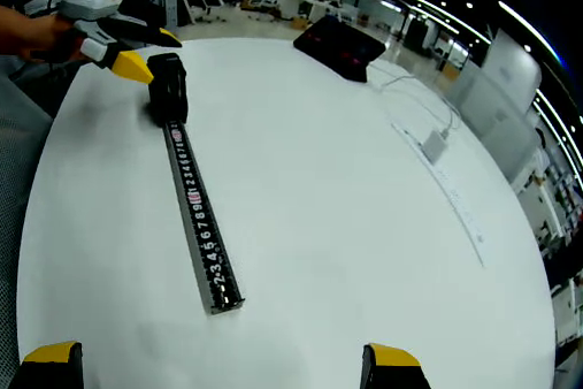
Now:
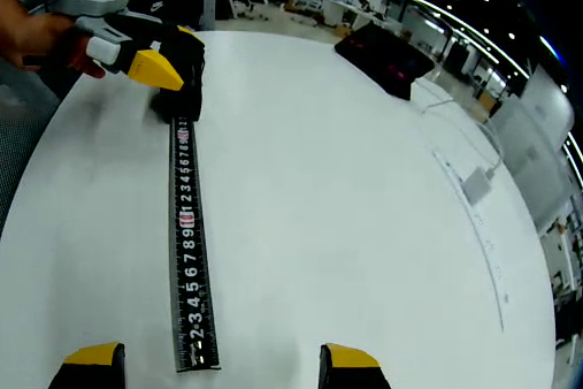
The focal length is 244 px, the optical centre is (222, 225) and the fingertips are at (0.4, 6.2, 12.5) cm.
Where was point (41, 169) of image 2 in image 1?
[50, 173]
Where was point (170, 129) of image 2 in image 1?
[165, 126]
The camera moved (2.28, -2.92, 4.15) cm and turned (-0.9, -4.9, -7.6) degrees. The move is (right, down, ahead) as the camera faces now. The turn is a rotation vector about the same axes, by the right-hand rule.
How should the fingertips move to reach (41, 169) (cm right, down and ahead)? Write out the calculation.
In image 1: (50, 173)
Lens distortion: too large to triangulate
Estimated depth ≈ 22.1 cm
Right of the camera ≈ -21.0 cm
Down from the camera ≈ -6.5 cm
Offset = (right, down, depth) - fingertips = (-21.0, -6.5, 22.1) - (0.4, 6.2, 12.5) = (-21.4, -12.7, 9.6) cm
Between the fingers? no
